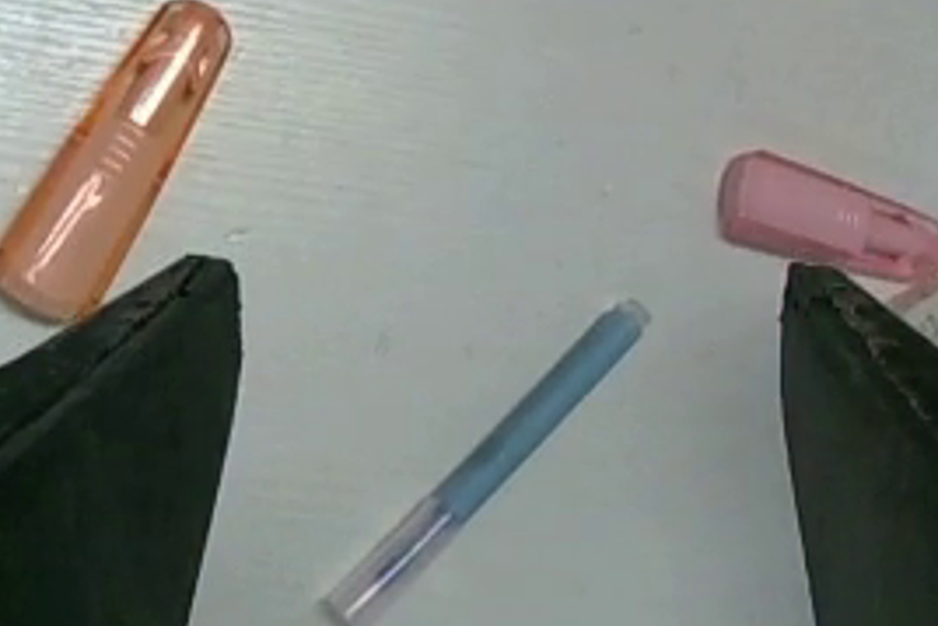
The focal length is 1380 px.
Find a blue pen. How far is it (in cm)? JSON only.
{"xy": [407, 550], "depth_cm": 36.4}
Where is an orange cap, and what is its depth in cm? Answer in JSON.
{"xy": [64, 246], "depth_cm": 32.5}
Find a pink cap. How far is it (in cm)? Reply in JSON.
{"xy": [796, 211], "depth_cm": 42.5}
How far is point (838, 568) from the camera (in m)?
0.117
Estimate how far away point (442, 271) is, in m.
0.380
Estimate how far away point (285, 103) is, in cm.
36.4
